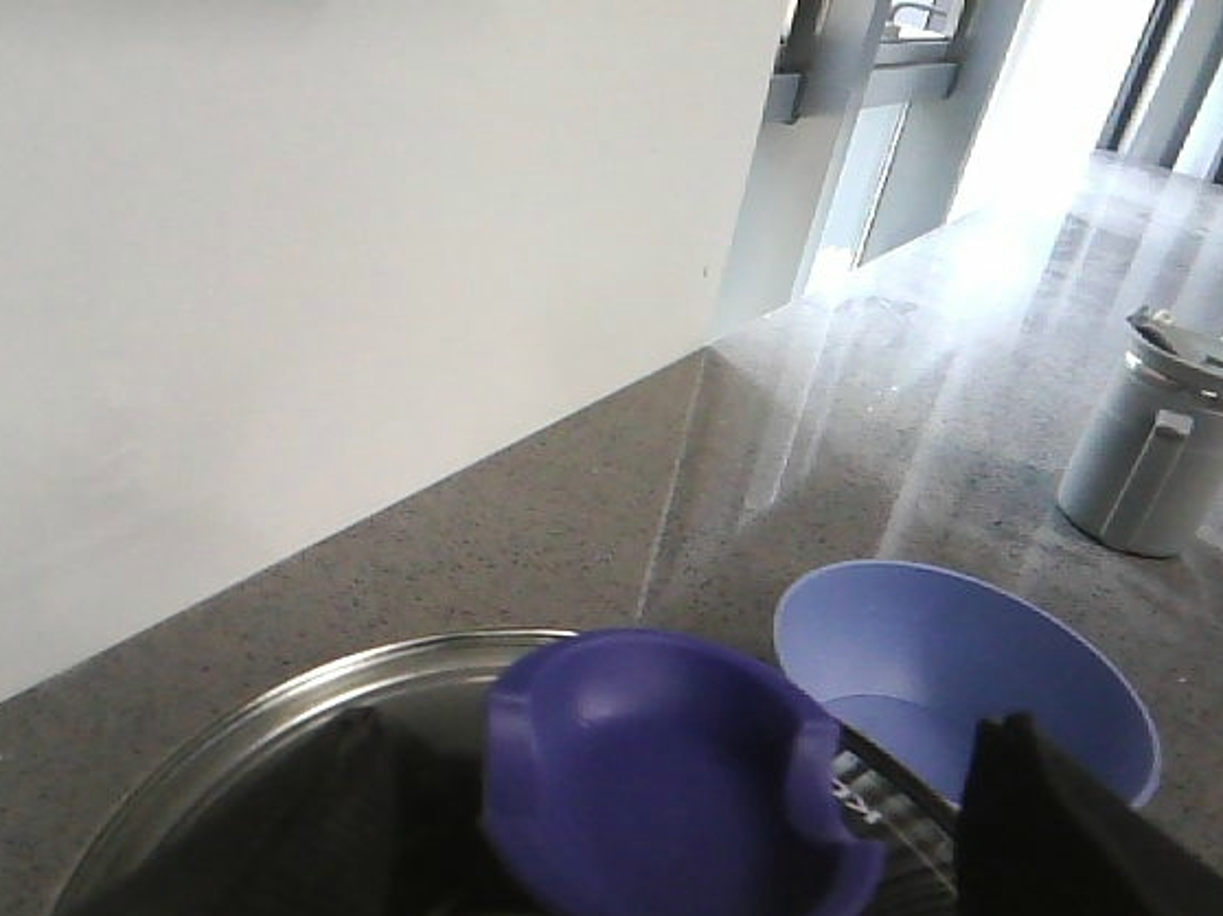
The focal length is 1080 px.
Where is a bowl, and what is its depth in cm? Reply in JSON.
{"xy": [658, 805], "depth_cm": 16.2}
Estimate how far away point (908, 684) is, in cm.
48.8
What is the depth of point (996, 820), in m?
0.100
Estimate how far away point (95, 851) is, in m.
0.181
